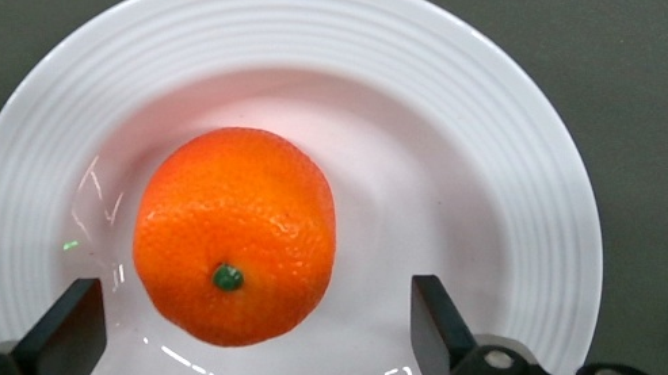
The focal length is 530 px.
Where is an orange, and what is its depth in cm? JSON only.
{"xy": [236, 236], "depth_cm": 14.2}
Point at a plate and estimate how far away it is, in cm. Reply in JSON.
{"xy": [290, 26], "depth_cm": 16.5}
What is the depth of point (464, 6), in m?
0.189
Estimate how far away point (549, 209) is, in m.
0.172
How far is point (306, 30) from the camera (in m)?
0.166
